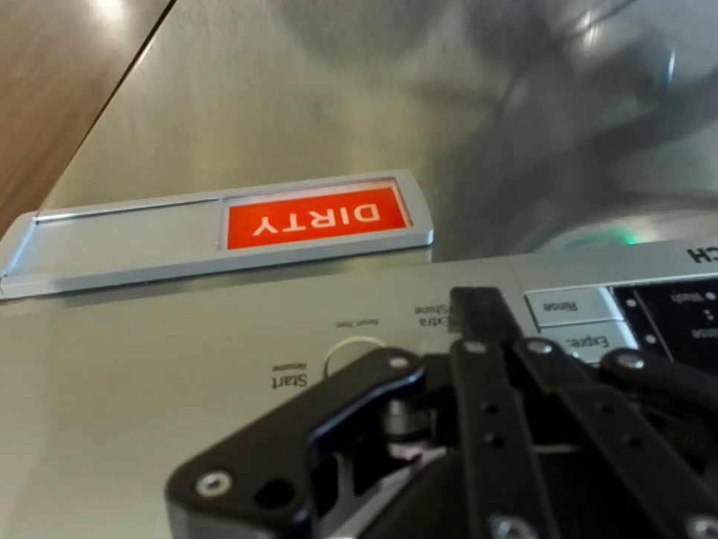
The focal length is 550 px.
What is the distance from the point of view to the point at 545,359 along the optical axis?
0.401 ft

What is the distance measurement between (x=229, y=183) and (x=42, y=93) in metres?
0.206

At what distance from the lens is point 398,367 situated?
4.62 inches

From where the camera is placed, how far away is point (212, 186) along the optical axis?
277mm

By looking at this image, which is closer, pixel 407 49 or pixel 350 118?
pixel 350 118

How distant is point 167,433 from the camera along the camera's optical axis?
0.518ft

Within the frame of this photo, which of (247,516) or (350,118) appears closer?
(247,516)

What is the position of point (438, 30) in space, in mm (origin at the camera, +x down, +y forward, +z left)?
(-206, 472, -69)

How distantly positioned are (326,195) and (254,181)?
52mm

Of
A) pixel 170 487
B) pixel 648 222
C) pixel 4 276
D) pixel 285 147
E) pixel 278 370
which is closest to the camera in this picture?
pixel 170 487

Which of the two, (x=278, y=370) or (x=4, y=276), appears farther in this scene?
(x=4, y=276)

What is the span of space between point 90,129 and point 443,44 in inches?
10.59

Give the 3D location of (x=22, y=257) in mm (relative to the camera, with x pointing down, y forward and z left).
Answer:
(-5, 219, 132)

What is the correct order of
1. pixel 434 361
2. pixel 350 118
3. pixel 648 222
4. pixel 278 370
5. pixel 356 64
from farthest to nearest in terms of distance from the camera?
1. pixel 356 64
2. pixel 350 118
3. pixel 648 222
4. pixel 278 370
5. pixel 434 361

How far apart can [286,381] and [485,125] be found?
222mm

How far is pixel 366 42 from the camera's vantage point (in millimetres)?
449

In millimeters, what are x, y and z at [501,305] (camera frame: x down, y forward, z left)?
(10, 152, -40)

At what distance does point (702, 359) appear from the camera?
0.549 ft

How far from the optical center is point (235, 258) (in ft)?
0.700

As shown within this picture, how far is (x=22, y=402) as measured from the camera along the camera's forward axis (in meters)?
0.170

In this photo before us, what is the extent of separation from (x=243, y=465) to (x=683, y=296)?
0.529 ft

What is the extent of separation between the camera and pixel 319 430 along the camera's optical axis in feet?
0.321

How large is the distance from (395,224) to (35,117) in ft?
0.899
